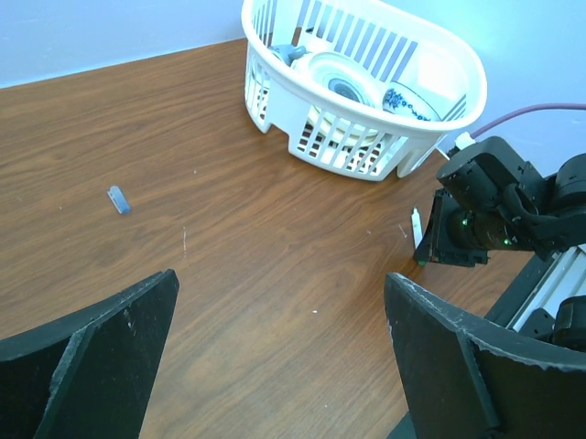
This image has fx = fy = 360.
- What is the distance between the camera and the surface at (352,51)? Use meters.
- 0.715 meters.
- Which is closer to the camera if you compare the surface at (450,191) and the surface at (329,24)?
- The surface at (450,191).
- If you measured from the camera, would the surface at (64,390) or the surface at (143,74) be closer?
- The surface at (64,390).
